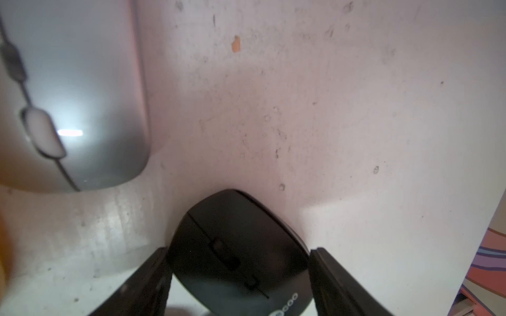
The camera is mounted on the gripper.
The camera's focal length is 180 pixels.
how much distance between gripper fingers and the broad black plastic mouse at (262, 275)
Approximately 0.4 in
